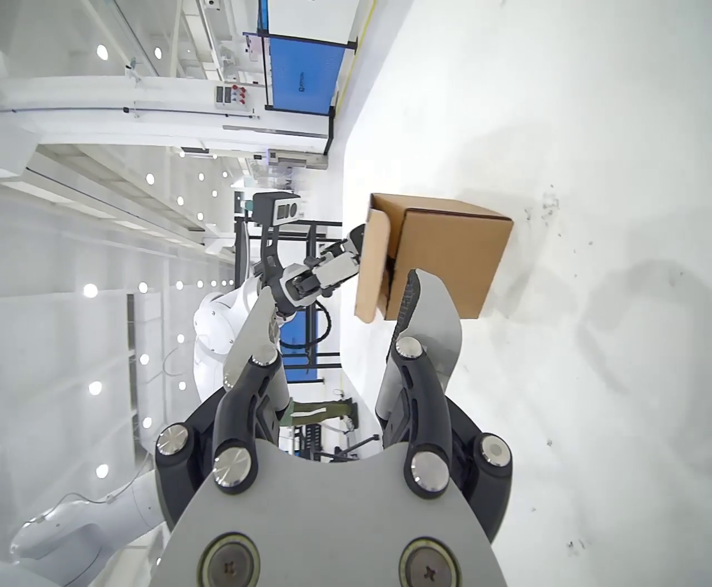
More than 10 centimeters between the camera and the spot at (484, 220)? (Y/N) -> Y.
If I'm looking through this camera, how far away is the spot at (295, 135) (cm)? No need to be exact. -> Roughly 307 centimeters.
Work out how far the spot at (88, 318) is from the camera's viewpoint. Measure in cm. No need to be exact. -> Roughly 362 centimeters.
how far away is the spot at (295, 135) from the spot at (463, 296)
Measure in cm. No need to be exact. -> Roughly 341 centimeters.
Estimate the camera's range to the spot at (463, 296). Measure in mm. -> Roughly 205 millimeters.
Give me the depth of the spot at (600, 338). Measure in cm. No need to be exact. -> Roughly 12 centimeters.
